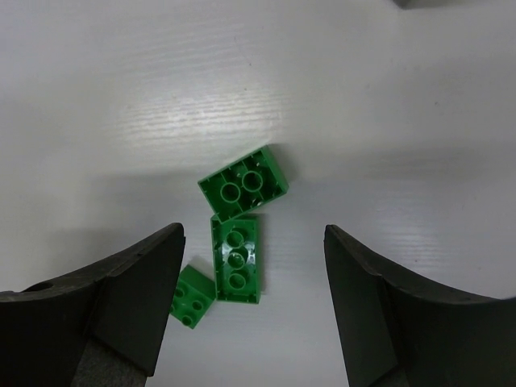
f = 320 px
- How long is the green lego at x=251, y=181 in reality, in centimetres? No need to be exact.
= 5
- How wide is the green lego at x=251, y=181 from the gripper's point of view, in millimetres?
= 31
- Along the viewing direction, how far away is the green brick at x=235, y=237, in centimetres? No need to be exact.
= 22
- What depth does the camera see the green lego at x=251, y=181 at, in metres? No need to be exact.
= 0.20
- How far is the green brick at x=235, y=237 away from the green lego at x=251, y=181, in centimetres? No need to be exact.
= 4
